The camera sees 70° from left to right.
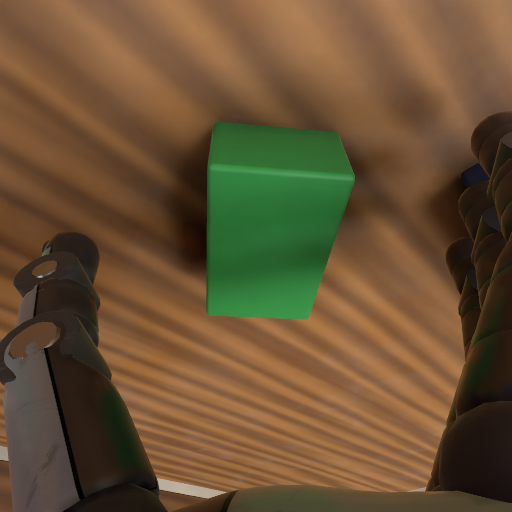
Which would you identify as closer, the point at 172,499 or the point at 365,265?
the point at 365,265

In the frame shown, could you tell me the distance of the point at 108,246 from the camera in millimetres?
187

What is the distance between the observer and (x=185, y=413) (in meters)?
0.334

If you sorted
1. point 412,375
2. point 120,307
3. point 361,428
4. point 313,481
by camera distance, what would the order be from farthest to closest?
1. point 313,481
2. point 361,428
3. point 412,375
4. point 120,307

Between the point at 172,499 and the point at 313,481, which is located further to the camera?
the point at 172,499

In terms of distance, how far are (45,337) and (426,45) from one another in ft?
0.483

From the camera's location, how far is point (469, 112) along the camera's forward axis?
5.58 inches

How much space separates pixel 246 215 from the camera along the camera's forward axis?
0.433 feet

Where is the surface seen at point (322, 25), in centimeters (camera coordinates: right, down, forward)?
(2.2, -7.6, 12.0)

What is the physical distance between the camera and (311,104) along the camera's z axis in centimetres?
13.8

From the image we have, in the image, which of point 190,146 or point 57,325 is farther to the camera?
point 190,146

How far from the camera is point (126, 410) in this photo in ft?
0.266

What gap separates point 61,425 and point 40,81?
12.0cm

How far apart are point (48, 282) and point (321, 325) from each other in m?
0.173

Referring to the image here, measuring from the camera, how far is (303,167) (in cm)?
12.3

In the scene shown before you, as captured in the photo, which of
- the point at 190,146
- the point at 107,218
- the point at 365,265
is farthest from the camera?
the point at 365,265

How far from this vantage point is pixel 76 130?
144 millimetres

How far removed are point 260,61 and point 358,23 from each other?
0.034 metres

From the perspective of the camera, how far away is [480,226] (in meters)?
0.108

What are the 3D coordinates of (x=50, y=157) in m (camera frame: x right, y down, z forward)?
(-0.085, -0.041, 0.152)

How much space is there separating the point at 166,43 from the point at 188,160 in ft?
0.144

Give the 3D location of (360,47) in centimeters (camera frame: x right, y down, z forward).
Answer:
(3.6, -7.1, 12.5)

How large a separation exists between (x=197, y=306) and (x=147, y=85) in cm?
13.0
